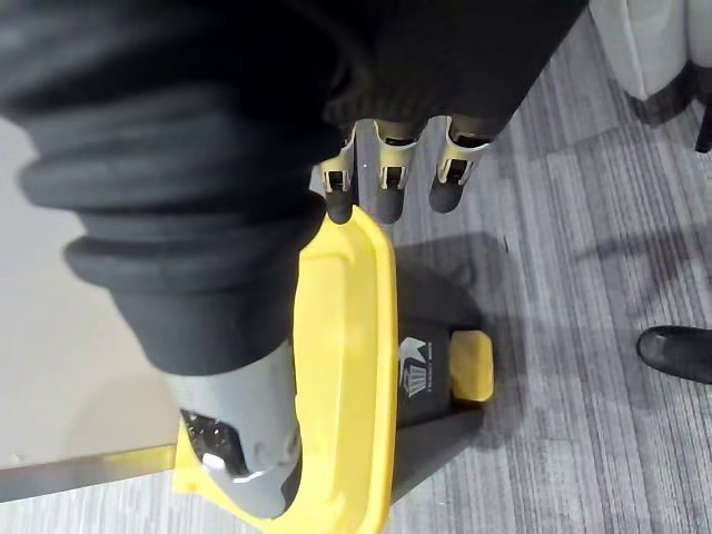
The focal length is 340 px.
Q: What distance is the point at [688, 244] from the camera at? Roughly is fine.
A: ~48 cm
Q: How long would a straight line from the point at [610, 310] to the point at [688, 244] be? Roughly is fine.
A: ~14 cm
Q: Which is further into the scene, the point at [696, 411] or the point at [318, 409]?
A: the point at [696, 411]
